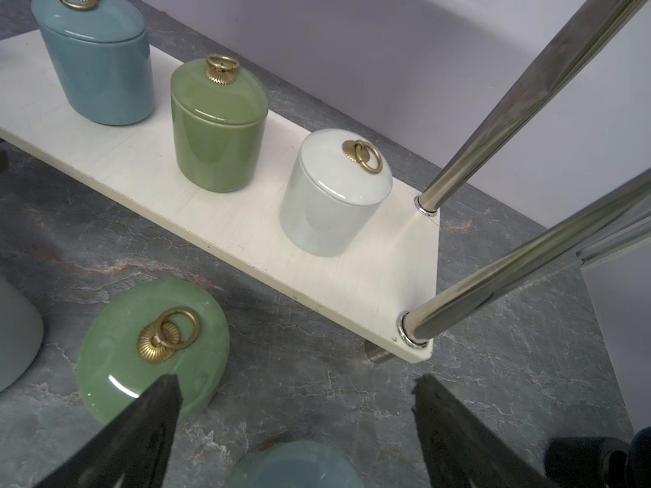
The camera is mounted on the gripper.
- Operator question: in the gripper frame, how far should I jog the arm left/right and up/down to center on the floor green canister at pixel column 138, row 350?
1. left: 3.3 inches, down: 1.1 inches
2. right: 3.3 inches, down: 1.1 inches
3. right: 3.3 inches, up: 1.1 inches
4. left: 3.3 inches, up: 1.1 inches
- 1. left: 3.3 inches, down: 1.1 inches
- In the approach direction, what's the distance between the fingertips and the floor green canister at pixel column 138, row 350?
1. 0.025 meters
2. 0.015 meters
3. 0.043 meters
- 3. 0.043 meters
